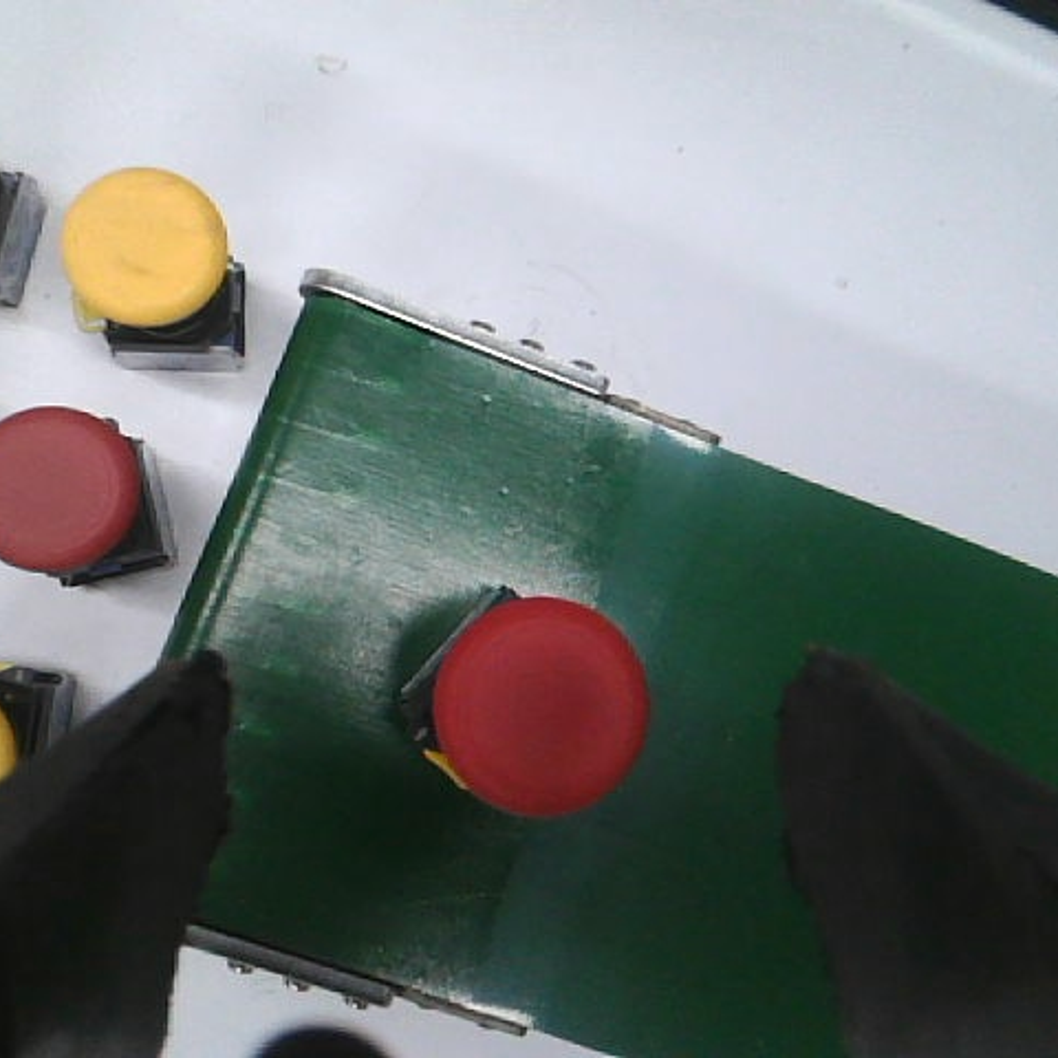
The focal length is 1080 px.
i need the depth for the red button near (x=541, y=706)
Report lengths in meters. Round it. Roughly 0.19 m from the viewpoint.
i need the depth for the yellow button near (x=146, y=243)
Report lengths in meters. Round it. Roughly 0.26 m from the viewpoint.
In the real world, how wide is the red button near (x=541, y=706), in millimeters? Around 39 mm across.
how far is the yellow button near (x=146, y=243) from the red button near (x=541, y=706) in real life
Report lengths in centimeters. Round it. It's about 15 cm.
